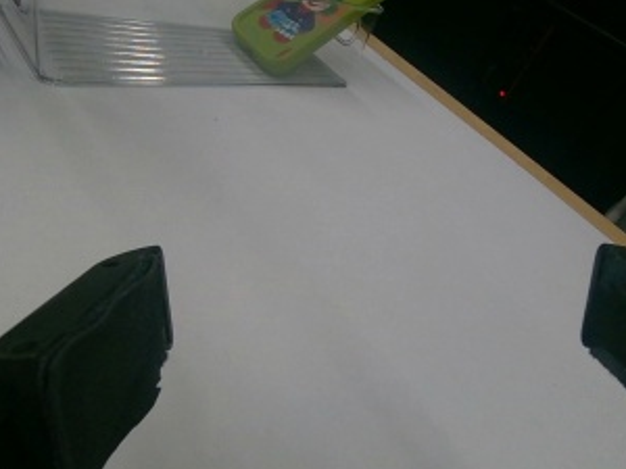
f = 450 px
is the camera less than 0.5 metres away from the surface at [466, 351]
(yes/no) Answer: yes
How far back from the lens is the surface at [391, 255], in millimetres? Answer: 263
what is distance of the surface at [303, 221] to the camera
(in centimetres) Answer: 25.7
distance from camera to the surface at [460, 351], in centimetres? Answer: 22.6
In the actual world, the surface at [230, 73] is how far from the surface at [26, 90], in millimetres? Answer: 142
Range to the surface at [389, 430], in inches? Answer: 7.1
